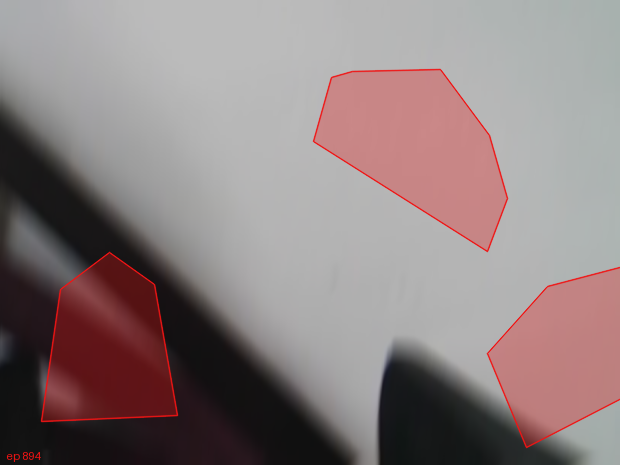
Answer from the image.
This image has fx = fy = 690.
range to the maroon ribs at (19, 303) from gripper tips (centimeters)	3.8
